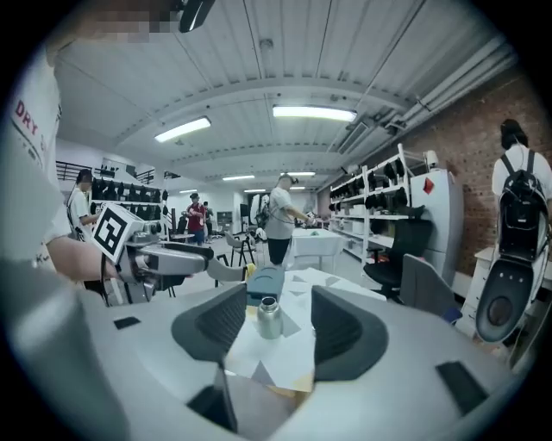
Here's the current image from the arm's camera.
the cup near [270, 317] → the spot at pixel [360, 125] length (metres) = 3.0
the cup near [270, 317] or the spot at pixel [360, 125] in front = cup near [270, 317]
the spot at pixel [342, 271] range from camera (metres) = 2.2
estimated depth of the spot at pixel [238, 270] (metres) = 1.0
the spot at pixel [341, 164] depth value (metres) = 4.2
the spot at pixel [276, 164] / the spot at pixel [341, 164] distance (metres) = 2.4
